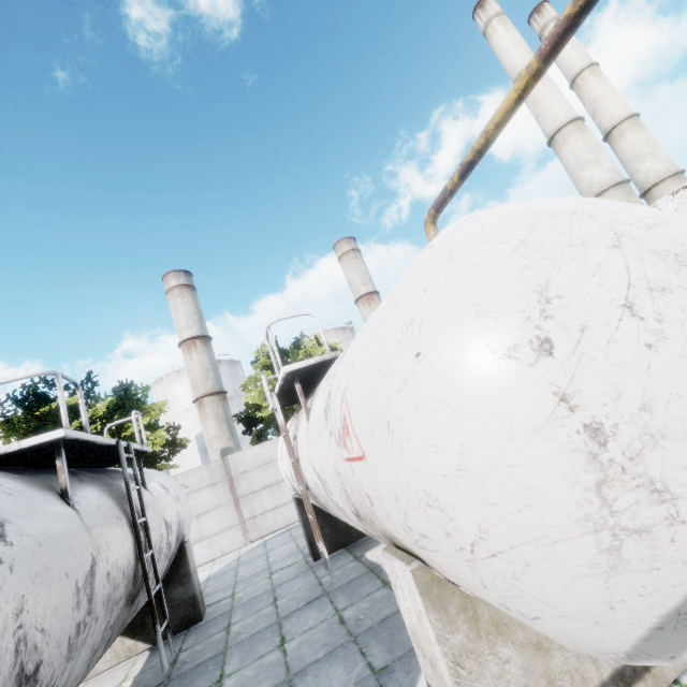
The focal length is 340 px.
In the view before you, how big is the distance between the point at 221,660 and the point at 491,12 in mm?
44098

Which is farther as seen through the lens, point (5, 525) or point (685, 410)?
point (5, 525)

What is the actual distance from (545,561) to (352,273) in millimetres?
74490

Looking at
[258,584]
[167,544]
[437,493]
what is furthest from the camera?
[258,584]

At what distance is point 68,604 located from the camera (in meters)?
3.27

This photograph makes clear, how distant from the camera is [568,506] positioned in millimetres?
1546

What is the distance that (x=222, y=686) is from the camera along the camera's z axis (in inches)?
205

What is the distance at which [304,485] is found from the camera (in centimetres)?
616

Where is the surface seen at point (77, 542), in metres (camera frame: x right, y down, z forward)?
(-2.89, 2.17, 3.74)

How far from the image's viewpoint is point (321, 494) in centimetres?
527

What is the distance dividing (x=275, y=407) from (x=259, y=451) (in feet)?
32.7

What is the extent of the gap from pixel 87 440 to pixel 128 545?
5.50 ft

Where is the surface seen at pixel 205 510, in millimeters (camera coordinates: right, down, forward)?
(-5835, 7061, 14531)

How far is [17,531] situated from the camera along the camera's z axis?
301 cm

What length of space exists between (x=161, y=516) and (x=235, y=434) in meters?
56.0

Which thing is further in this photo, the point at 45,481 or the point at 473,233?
the point at 45,481

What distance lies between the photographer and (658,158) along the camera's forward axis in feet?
90.4

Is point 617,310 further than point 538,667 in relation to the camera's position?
No

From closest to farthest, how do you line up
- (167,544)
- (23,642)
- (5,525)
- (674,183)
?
1. (23,642)
2. (5,525)
3. (167,544)
4. (674,183)

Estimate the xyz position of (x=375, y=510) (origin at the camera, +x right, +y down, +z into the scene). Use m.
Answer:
(0.27, 1.41, 2.91)

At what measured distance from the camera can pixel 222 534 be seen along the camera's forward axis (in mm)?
14336

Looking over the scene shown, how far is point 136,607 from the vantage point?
5664mm

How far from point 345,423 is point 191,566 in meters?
8.01
